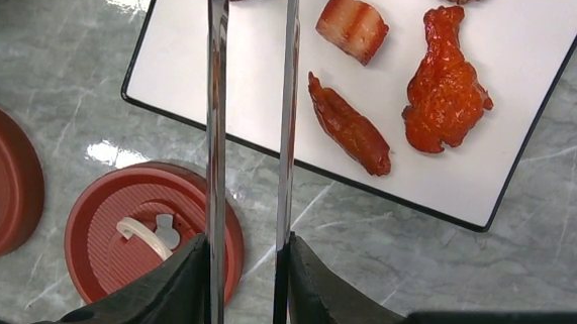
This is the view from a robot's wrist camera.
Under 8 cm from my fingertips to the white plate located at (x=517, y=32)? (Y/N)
N
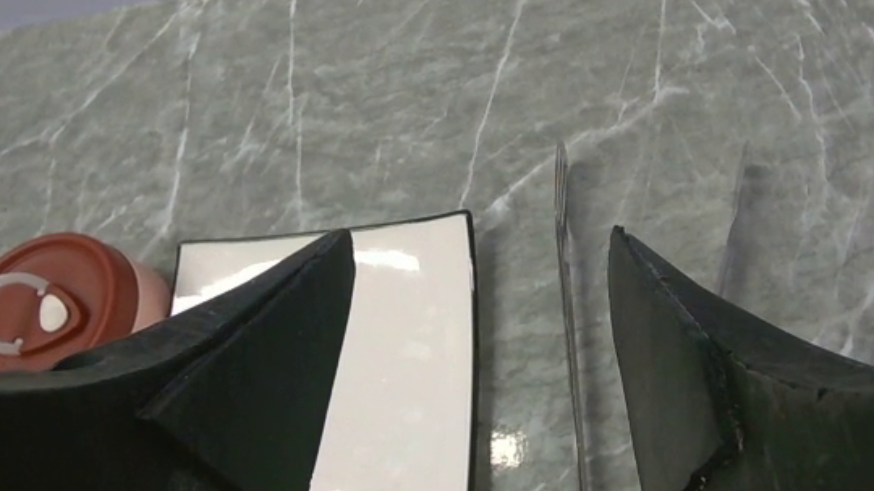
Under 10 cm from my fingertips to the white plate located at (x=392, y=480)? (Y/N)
N
